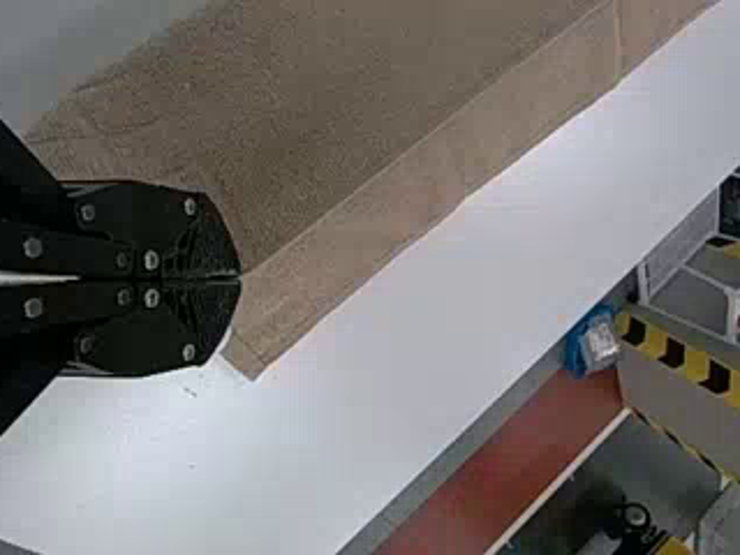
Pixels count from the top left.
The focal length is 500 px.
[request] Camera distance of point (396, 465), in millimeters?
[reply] 499 millimeters
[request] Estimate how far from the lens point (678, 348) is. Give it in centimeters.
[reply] 202.9 centimeters
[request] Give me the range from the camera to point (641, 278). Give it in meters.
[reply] 2.086 meters
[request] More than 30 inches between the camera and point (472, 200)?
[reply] Nope
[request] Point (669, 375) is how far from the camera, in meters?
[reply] 2.095 meters
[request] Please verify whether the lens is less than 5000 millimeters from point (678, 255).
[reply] Yep
